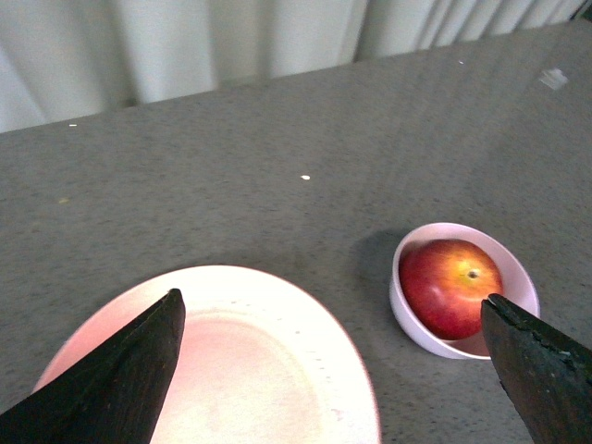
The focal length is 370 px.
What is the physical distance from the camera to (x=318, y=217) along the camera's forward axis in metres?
0.381

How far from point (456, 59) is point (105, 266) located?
2.005 feet

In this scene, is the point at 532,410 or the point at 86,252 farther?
the point at 86,252

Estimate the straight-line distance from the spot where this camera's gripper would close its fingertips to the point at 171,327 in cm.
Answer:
4.1

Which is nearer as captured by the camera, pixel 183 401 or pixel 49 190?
pixel 183 401

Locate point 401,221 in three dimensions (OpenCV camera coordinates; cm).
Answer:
(11.2, -0.6, 38.8)

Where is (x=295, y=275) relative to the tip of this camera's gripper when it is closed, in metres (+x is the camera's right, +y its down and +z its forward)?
(-0.009, 0.022, 0.235)

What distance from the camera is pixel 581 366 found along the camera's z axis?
0.071m

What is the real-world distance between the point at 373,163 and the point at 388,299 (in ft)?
0.578

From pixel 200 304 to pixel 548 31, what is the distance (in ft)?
2.786

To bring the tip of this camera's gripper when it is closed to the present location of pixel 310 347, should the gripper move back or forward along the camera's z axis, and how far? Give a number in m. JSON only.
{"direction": "forward", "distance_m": 0.180}

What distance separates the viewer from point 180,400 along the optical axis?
0.857 ft

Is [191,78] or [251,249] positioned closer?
[251,249]

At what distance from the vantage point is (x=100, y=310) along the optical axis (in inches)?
10.47

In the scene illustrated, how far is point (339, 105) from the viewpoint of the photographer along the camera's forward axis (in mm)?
500

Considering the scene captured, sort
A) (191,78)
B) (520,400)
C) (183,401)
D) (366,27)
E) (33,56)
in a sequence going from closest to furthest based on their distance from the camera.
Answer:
(520,400), (183,401), (33,56), (191,78), (366,27)

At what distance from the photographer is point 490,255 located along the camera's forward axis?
1.022 feet

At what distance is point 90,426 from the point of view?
6.3cm

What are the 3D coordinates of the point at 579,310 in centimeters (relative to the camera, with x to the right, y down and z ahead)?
(26.9, 7.8, 34.6)

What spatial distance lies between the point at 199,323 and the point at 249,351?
4.6 cm

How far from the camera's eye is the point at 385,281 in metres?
0.343

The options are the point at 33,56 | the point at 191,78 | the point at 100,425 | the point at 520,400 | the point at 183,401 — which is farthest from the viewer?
the point at 191,78

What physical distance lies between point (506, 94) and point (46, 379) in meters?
0.660

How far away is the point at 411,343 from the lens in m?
0.309

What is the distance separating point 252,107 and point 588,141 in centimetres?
46.8

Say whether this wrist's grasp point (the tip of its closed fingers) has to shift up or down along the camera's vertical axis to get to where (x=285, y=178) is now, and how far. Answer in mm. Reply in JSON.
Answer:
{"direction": "up", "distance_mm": 76}

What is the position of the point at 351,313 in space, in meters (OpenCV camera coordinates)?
(0.049, 0.074, 0.320)
